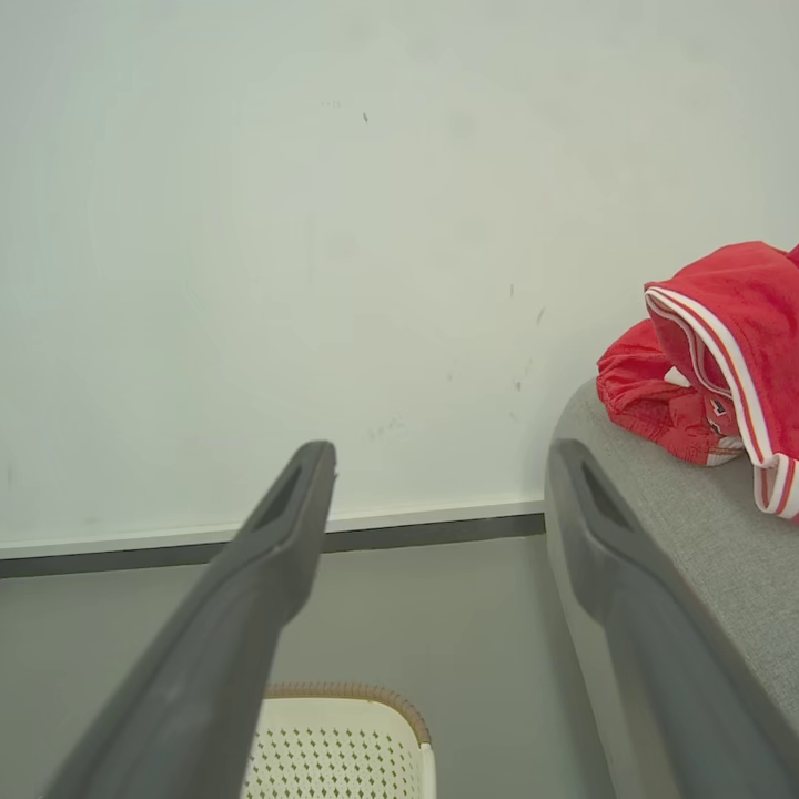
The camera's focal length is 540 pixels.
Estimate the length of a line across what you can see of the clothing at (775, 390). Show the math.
Actual size ≈ 16.6 cm
Opposite edges: (765, 245), (785, 517)
Size in the image = √((785 - 765)² + (517 - 245)²) = 273 px
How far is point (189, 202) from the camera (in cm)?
60.6
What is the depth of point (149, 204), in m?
0.61
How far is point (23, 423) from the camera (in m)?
0.73
